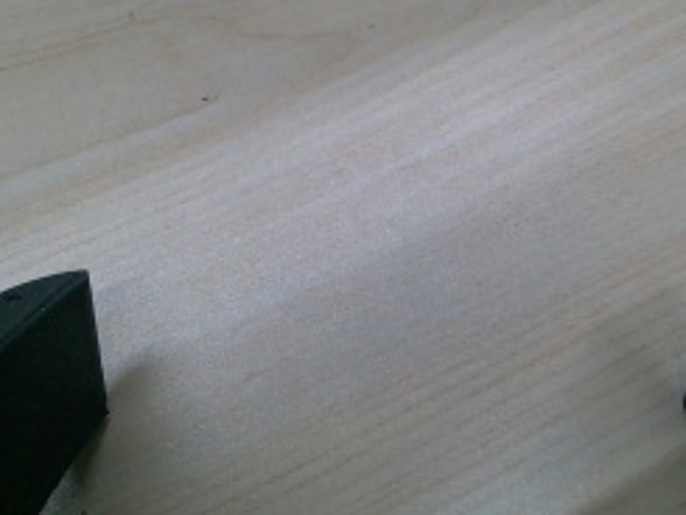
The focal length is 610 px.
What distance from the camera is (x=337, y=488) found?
3.69 inches

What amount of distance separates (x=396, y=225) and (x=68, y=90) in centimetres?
7.6

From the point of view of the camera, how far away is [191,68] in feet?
0.431

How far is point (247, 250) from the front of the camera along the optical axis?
0.112 meters

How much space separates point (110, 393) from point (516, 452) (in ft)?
0.220

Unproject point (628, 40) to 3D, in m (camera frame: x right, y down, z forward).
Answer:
(0.063, -0.048, 0.135)

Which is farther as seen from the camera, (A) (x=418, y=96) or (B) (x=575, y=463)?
(A) (x=418, y=96)

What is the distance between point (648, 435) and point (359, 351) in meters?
0.048

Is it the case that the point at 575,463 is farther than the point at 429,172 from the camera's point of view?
No

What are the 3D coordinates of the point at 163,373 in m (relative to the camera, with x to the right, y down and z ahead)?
(-0.030, 0.020, 0.102)

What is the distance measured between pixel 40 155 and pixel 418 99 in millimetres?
78

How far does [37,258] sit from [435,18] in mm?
98

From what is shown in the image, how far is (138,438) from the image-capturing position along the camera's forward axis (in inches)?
3.83

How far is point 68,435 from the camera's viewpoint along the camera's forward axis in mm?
76

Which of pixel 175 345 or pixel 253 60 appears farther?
pixel 253 60

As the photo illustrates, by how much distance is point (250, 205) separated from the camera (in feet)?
0.382

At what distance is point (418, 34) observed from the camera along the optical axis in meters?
0.135

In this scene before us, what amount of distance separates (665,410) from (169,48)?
0.121 m

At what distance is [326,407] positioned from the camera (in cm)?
9.9

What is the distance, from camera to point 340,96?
0.128 meters

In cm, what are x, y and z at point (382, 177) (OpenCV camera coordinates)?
(0.8, -1.6, 11.9)
